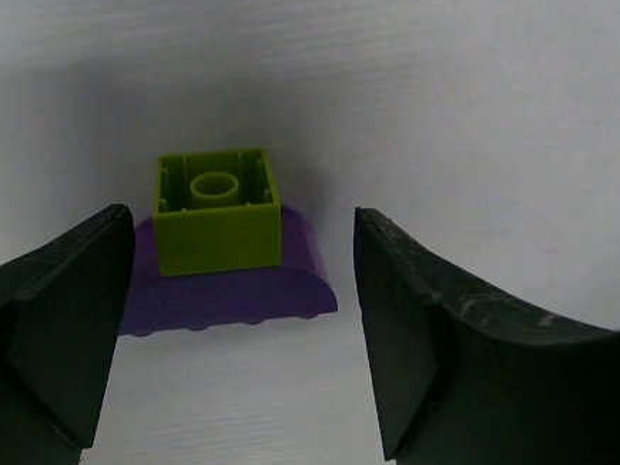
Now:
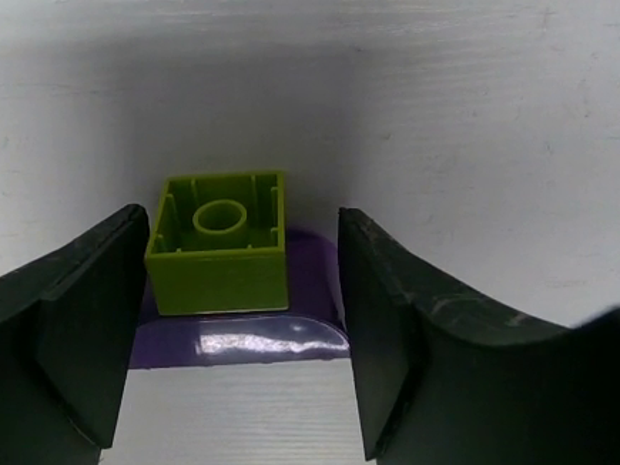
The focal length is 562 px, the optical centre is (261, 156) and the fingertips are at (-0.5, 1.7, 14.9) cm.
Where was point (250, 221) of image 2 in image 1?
[240, 189]
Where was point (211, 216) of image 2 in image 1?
[205, 184]
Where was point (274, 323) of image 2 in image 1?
[268, 277]
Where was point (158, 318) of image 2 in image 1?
[159, 280]
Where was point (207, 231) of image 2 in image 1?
[204, 196]
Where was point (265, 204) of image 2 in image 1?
[251, 176]
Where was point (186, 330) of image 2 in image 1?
[184, 290]
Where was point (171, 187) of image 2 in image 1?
[164, 163]
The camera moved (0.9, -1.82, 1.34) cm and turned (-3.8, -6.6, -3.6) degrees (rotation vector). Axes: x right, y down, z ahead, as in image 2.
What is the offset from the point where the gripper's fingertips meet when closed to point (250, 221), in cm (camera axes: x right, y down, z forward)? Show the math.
In image 1: (240, 189)
Lens distortion: small
With the camera's turn undone = (240, 189) rotated by (3.8, 6.6, 3.6) degrees = (304, 152)
Parallax in y = 152 − 221 = -69 px
Pixels from centre = 152 − 156 = -4 px
Depth = (focal length × move down − pixels from centre × move ahead) ÷ parallax = (562 × (-1.82) − (-4) × 1.34) ÷ (-69) = (-1022.84 − (-5.36)) ÷ (-69) = -1017.48 ÷ (-69) = 14.7 cm
Right of the camera = (x − centre x) × depth ÷ focal length = (250 − 261) × 14.7 ÷ 562 = -0.3 cm
Down from the camera = (y − centre y) × depth ÷ focal length = (221 − 156) × 14.7 ÷ 562 = 1.7 cm
Offset = (right, down, depth) − fingertips = (-0.3, 1.7, 14.7) − (-0.5, 1.7, 14.9) = (0.2, 0.0, -0.2) cm
Would closing now pinch that exact spot? yes
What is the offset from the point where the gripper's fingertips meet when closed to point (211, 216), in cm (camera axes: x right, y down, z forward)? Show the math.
In image 1: (205, 184)
Lens distortion: small
With the camera's turn undone = (205, 184) rotated by (3.8, 6.6, 3.6) degrees = (269, 145)
Parallax in y = 145 − 216 = -71 px
Pixels from centre = 145 − 156 = -11 px
Depth = (focal length × move down − pixels from centre × move ahead) ÷ parallax = (562 × (-1.82) − (-11) × 1.34) ÷ (-71) = (-1022.84 − (-14.74)) ÷ (-71) = -1008.1 ÷ (-71) = 14.2 cm
Right of the camera = (x − centre x) × depth ÷ focal length = (211 − 261) × 14.2 ÷ 562 = -1.3 cm
Down from the camera = (y − centre y) × depth ÷ focal length = (216 − 156) × 14.2 ÷ 562 = 1.5 cm
Offset = (right, down, depth) − fingertips = (-1.3, 1.5, 14.2) − (-0.5, 1.7, 14.9) = (-0.8, -0.2, -0.7) cm
Would closing now pinch that exact spot? yes
